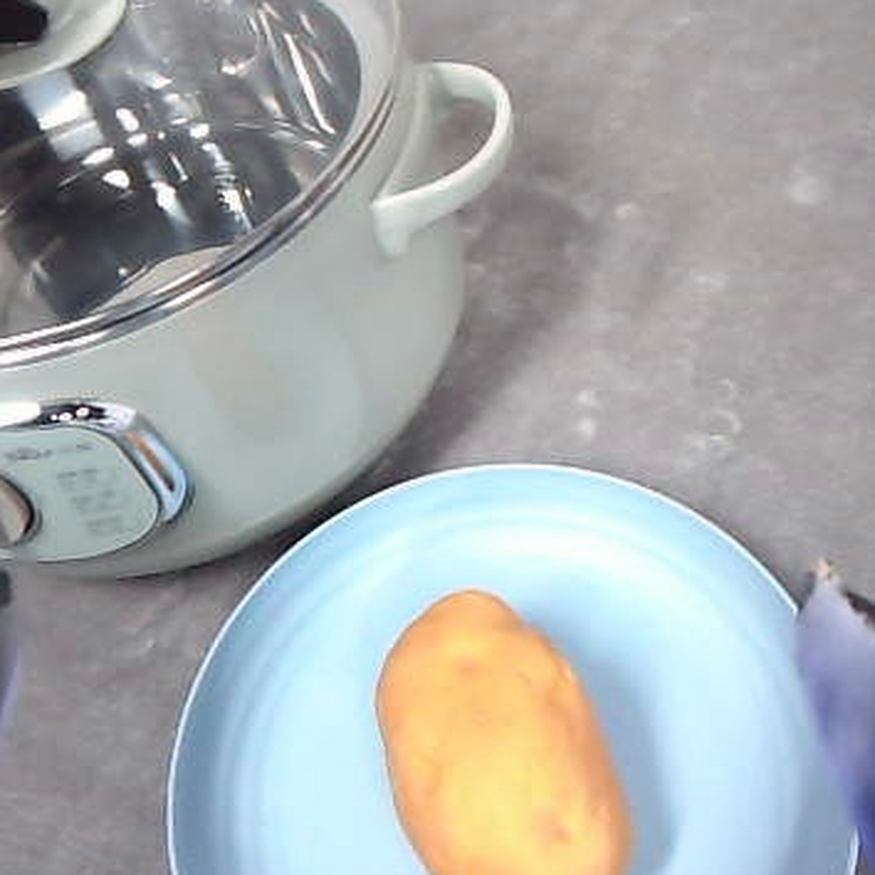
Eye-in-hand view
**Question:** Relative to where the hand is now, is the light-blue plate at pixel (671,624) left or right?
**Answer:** Right

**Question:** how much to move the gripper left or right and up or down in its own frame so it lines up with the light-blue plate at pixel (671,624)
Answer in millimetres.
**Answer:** Right 85 mm, down 131 mm

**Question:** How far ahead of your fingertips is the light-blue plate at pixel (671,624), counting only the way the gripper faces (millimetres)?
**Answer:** Approx. 195 mm

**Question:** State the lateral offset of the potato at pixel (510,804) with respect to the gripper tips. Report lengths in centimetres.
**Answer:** Right 2.5 cm

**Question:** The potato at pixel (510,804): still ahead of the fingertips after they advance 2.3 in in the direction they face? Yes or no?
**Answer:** Yes

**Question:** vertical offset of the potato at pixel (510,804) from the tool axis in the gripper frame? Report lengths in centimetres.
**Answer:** Down 13.1 cm

